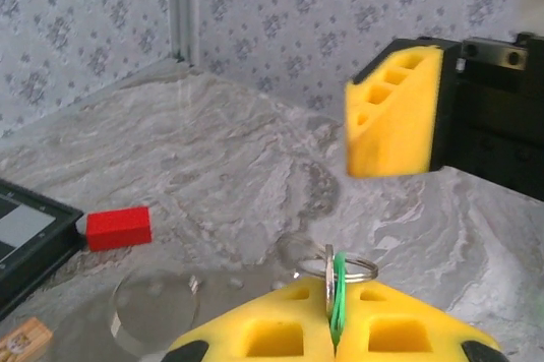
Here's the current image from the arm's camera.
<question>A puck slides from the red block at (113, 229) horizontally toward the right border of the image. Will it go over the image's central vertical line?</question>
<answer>yes</answer>
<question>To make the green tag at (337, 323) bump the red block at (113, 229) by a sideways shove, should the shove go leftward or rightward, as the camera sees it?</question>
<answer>leftward</answer>
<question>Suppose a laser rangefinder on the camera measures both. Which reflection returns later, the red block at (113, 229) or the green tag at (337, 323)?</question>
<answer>the red block</answer>
